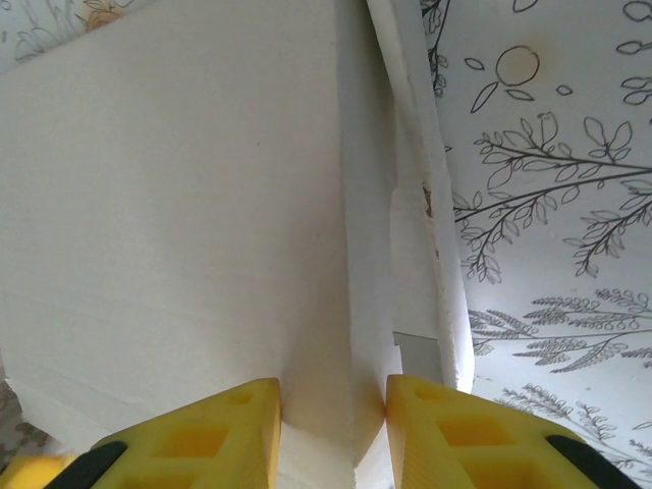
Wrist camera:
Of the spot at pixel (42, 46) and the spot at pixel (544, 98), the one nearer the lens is the spot at pixel (544, 98).
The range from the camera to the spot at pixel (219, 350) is 105 millimetres.
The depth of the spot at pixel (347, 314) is 80 millimetres.
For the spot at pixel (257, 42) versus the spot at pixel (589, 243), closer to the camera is the spot at pixel (257, 42).
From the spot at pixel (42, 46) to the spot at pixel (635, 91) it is 210 millimetres.
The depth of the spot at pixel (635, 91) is 83 millimetres.
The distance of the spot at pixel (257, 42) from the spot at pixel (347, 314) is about 57 millimetres.
